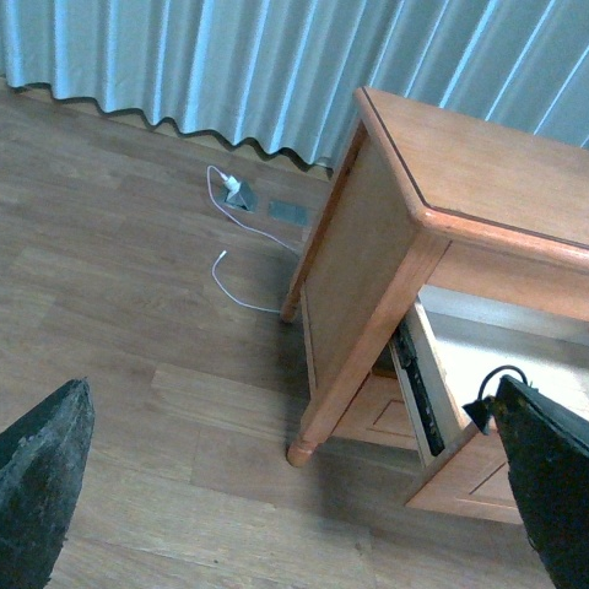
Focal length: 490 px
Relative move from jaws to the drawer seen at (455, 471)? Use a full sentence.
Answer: Relative to the jaws and in their own frame, the drawer seen at (455, 471) is 191mm to the right, 294mm down and 232mm forward.
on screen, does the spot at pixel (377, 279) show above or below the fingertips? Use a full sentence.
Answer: In the frame, the spot at pixel (377, 279) is above the fingertips.
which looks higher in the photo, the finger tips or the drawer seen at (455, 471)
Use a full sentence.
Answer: The finger tips are higher in the photo.
